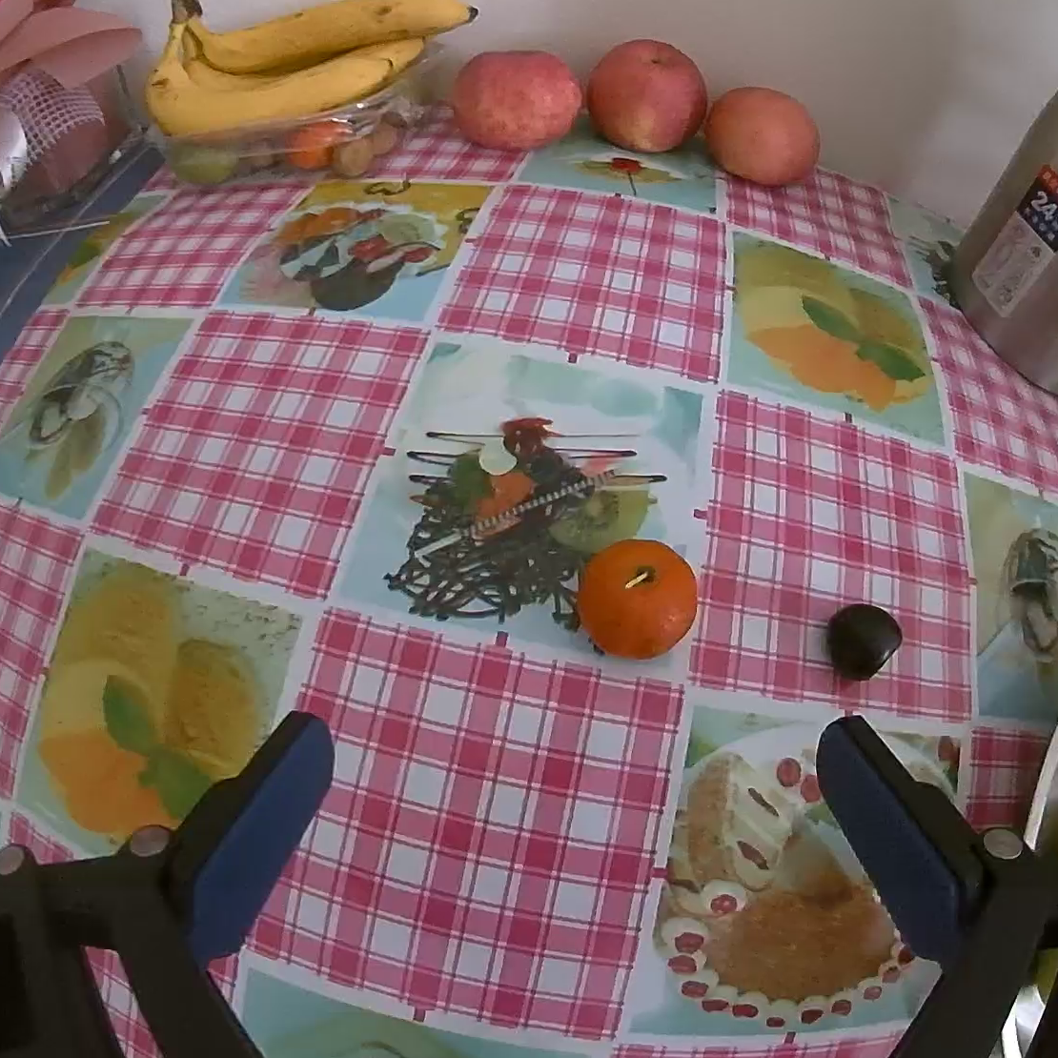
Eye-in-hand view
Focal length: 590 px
the small orange seen at (636, 599) depth estimate: 0.167 m
the small orange seen at (636, 599) - width: 0.035 m
